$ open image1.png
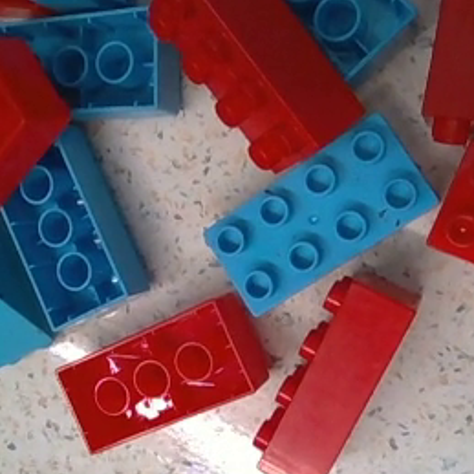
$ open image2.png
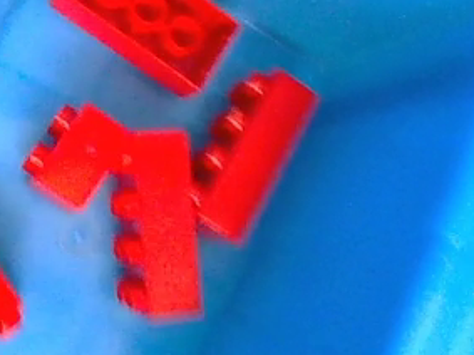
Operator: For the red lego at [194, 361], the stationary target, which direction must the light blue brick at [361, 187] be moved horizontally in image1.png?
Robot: left
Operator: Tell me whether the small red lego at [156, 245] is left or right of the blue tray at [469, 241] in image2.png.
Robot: left
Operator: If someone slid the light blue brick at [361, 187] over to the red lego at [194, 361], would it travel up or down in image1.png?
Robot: down
